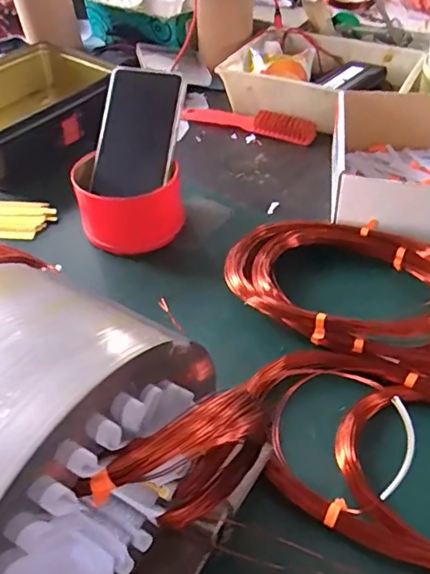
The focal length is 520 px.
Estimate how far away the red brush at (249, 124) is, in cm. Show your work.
Opposite edges: (184, 108), (316, 136)
Actual size across the line of sight: about 17.8 cm
Size in the image = sqrt((316 - 184)^2 + (136 - 108)^2) = 135 px
Distance from the camera = focal length * actual size / size in the image = 520 * 17.8 / 135 = 68.6 cm
